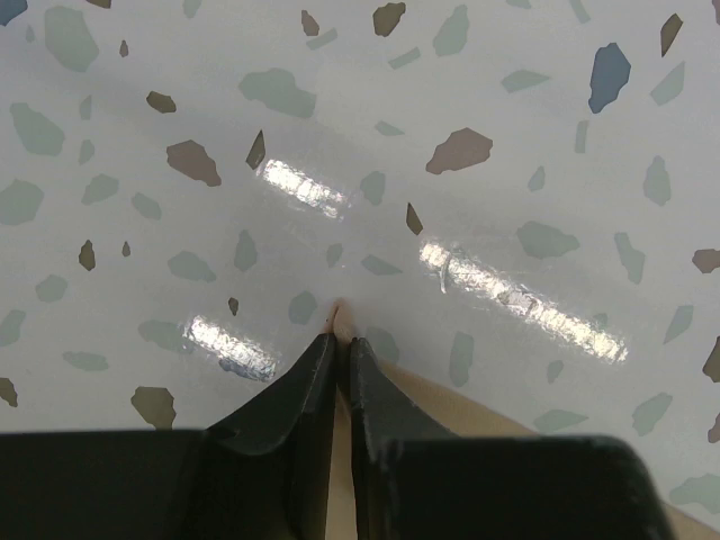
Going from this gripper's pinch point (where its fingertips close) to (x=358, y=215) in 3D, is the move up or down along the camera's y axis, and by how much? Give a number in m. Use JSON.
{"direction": "up", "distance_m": 0.044}

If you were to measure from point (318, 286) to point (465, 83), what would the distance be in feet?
0.27

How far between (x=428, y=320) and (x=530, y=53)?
9.4 centimetres

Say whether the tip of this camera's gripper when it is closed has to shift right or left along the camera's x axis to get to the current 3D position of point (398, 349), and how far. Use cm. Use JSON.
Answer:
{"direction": "right", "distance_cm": 1.9}

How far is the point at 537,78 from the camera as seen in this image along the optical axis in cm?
14.2

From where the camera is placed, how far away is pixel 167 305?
0.15 meters

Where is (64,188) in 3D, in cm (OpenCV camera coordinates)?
(-10.5, -3.0, 15.1)

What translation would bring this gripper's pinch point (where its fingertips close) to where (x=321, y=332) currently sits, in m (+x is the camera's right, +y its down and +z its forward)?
(-0.008, -0.004, 0.005)

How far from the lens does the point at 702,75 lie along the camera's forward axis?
141 millimetres

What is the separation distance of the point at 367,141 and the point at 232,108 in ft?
0.15

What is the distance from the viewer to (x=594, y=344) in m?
0.15

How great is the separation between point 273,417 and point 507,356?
98 mm

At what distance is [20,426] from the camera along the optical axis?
0.16 meters

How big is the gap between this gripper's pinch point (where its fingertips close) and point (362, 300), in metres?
0.02

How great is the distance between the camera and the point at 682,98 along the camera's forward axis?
0.464 feet

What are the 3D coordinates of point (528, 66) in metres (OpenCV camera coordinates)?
(0.053, -0.067, 0.142)

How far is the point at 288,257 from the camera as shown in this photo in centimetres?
15.1

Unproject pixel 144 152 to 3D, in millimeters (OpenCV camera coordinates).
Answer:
(-76, -41, 149)

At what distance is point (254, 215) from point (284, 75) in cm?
4.7

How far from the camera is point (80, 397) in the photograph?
159mm

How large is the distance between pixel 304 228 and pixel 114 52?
0.285 feet

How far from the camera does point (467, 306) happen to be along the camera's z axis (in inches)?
5.93
